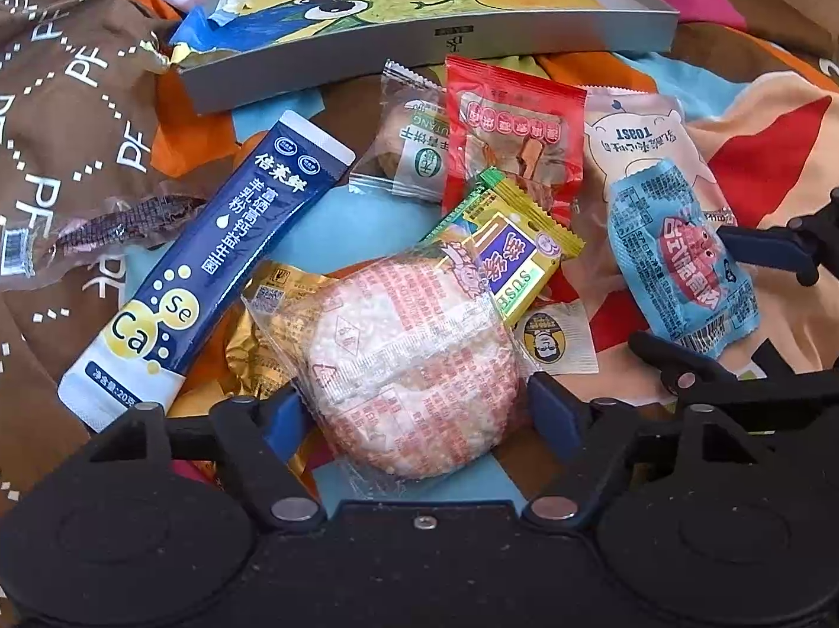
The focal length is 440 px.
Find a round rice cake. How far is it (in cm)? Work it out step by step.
Position in the image: (414, 364)
Opposite edges: (360, 270), (453, 470)
Span in the image = √((453 − 360)² + (470 − 270)²) = 221 px
Actual span ≈ 7.1 cm
Distance from the camera = focal length × actual span / span in the image = 440 × 7.1 / 221 = 14.1 cm
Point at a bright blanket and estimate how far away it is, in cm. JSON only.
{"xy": [776, 152], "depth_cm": 20.8}
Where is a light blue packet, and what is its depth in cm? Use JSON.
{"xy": [681, 264], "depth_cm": 16.9}
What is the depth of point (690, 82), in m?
0.267
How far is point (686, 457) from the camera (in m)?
0.069
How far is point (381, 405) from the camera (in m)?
0.126
